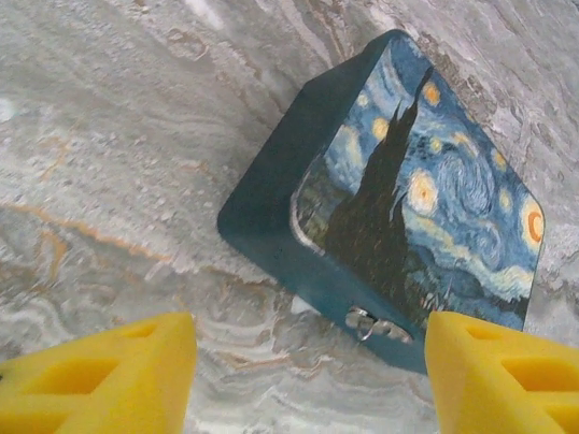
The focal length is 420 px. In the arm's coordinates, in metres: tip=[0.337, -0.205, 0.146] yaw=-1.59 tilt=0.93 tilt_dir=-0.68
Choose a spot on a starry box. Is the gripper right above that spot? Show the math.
Starry box: at (379, 203)
Going straight down, the gripper lands at: (126, 302)
Offset right in the picture ≈ 0.083 m
Offset up in the picture ≈ 0.044 m
Picture right, in the arm's axes = (cos(yaw), sin(yaw)) = (cos(-1.59), sin(-1.59)) = (-0.019, -1.000)
Picture up, in the arm's axes = (-sin(yaw), cos(yaw)) = (1.000, -0.019)
Move = offset right * picture right + offset up * picture up = 0.083 * (-0.019, -1.000) + 0.044 * (1.000, -0.019) = (0.042, -0.084) m
Goal = tip + move = (0.337, -0.205) + (0.042, -0.084) = (0.379, -0.289) m
Length of the move = sqrt(0.042^2 + (-0.084)^2) = 0.094 m
Lined up (within 0.02 m)? 0.094 >= 0.02, so no
